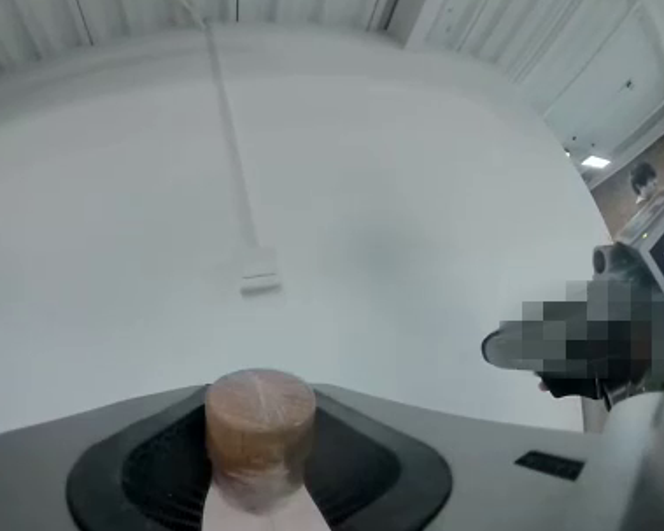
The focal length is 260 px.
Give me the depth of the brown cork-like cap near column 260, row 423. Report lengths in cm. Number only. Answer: 7
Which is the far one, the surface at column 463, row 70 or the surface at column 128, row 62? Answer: surface at column 463, row 70
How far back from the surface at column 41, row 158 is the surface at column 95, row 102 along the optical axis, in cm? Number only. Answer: 12
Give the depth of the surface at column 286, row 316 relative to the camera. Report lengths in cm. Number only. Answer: 55
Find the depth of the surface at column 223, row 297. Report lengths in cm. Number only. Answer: 52
